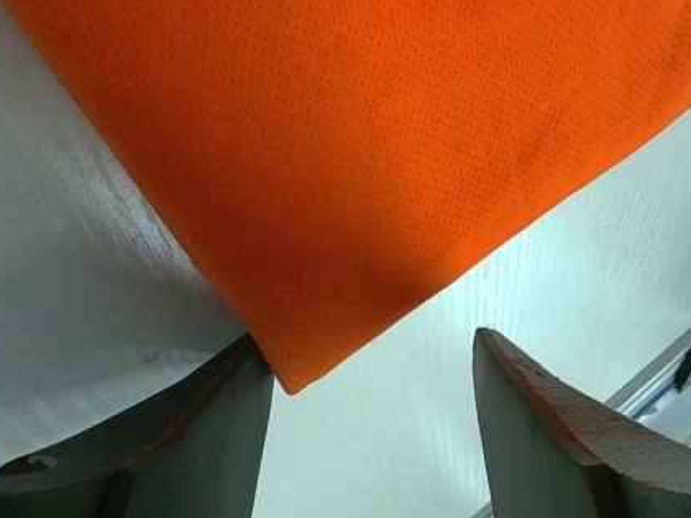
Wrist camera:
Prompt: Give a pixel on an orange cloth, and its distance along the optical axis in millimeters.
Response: (389, 79), 108 mm

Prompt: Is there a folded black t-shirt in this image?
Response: no

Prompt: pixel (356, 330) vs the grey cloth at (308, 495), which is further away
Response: There isn't a grey cloth in this view.

